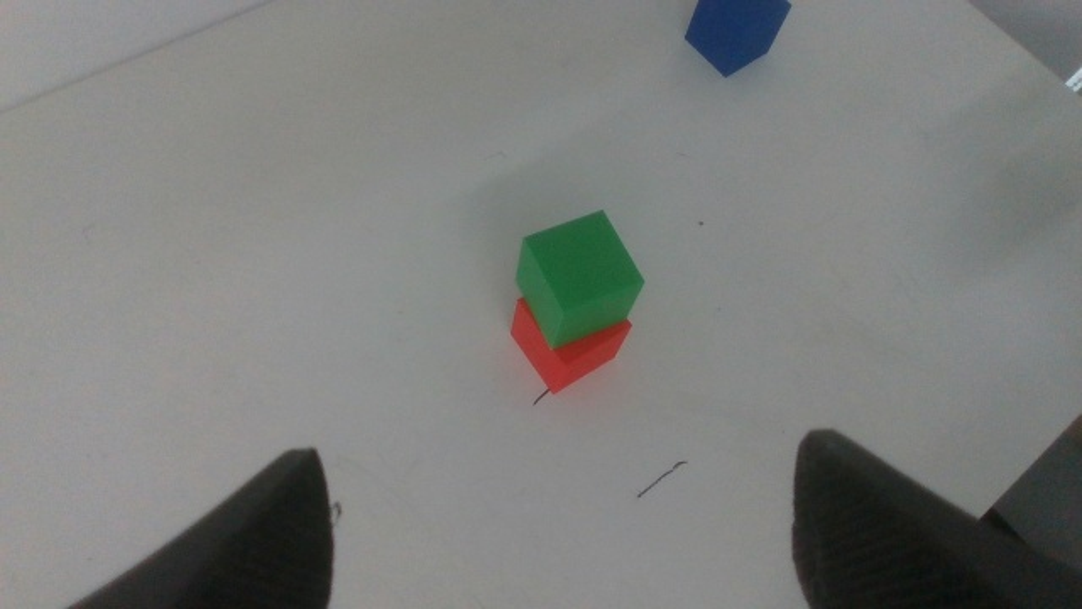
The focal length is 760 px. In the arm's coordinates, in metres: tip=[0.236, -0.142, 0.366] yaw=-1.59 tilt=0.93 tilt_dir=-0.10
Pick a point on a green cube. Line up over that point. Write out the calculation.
Green cube: at (580, 276)
Spot straight below the gripper: below the image
Gap right in the image ≈ 0.039 m
Gap up in the image ≈ 0.182 m
Image right, in the arm's axes = (cos(yaw), sin(yaw)) = (cos(-1.59), sin(-1.59)) = (-0.019, -1.000)
Image up, in the arm's axes = (-sin(yaw), cos(yaw)) = (1.000, -0.019)
Move = gap right × image right + gap up × image up = 0.039 × (-0.019, -1.000) + 0.182 × (1.000, -0.019) = (0.181, -0.042) m
New position = tip + move = (0.236, -0.142) + (0.181, -0.042) = (0.417, -0.184) m
Length of the move = √(0.181² + (-0.042)²) = 0.186 m
Lined up already (within 0.02 m)? 0.186 ≥ 0.02, so no
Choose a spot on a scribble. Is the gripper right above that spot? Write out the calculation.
Scribble: at (661, 482)
Spot straight below the gripper: below the image
Gap right in the image ≈ 0.097 m
Gap up in the image ≈ 0.107 m
Image right, in the arm's axes = (cos(yaw), sin(yaw)) = (cos(-1.59), sin(-1.59)) = (-0.019, -1.000)
Image up, in the arm's axes = (-sin(yaw), cos(yaw)) = (1.000, -0.019)
Move = gap right × image right + gap up × image up = 0.097 × (-0.019, -1.000) + 0.107 × (1.000, -0.019) = (0.105, -0.099) m
New position = tip + move = (0.236, -0.142) + (0.105, -0.099) = (0.341, -0.241) m
Length of the move = √(0.105² + (-0.099)²) = 0.144 m
Lined up (within 0.02 m)? 0.144 ≥ 0.02, so no
